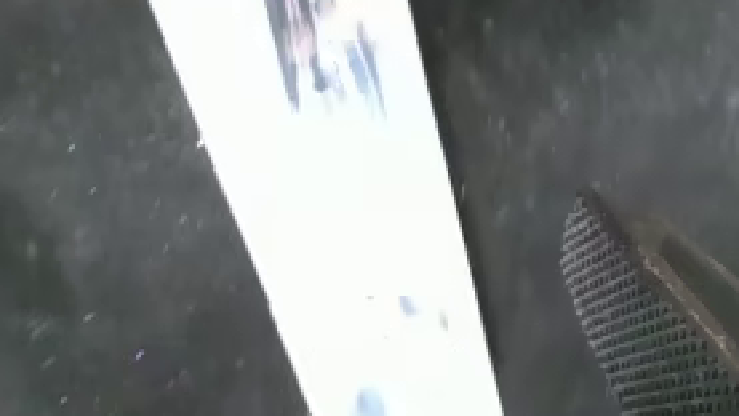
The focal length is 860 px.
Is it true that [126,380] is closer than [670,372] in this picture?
No

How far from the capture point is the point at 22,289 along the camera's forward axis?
148mm

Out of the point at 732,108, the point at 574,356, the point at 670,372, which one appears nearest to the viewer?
the point at 670,372

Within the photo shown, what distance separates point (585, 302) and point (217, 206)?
65 millimetres

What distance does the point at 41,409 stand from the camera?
0.529 feet

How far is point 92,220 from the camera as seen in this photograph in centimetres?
14.6

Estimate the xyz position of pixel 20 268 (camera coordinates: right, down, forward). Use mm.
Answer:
(-62, 11, 146)

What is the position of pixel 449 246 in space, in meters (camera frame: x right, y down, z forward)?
(0.014, 0.007, 0.167)

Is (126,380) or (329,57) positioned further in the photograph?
(126,380)

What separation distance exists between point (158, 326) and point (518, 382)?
8.5 cm

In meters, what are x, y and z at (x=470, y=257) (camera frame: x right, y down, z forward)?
(0.019, 0.010, 0.181)

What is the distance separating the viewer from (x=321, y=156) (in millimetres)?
148

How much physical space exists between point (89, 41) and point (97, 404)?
7.5 centimetres

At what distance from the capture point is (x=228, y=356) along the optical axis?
0.171 m

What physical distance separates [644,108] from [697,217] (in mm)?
32

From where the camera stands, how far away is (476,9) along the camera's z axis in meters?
0.155

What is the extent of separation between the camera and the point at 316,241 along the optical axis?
0.156m

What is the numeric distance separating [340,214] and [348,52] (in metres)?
0.030

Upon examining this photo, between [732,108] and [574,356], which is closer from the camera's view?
[732,108]

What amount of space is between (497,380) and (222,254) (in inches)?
2.93

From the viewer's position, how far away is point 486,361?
184mm

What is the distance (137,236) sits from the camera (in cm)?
15.1

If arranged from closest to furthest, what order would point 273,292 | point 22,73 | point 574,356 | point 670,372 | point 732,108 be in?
point 670,372, point 22,73, point 273,292, point 732,108, point 574,356
